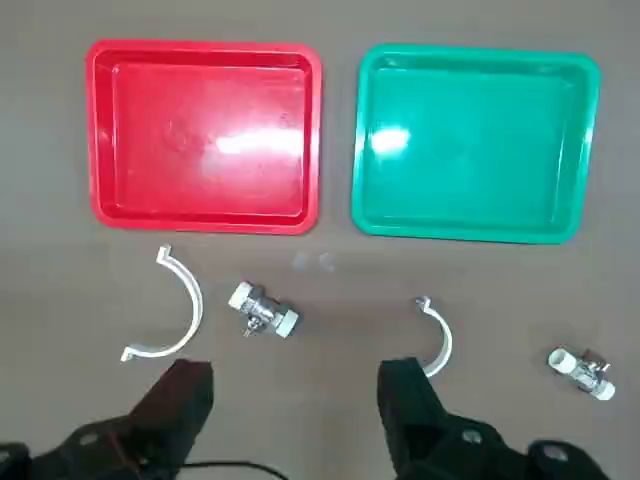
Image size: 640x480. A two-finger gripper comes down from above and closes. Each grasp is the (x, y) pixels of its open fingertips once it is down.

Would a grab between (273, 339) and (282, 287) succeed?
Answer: Yes

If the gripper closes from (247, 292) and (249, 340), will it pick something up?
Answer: No

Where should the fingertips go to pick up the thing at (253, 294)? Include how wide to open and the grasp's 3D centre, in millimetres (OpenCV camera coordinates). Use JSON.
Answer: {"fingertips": [[247, 331], [272, 290]], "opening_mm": 77, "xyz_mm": [-97, 103, 592]}

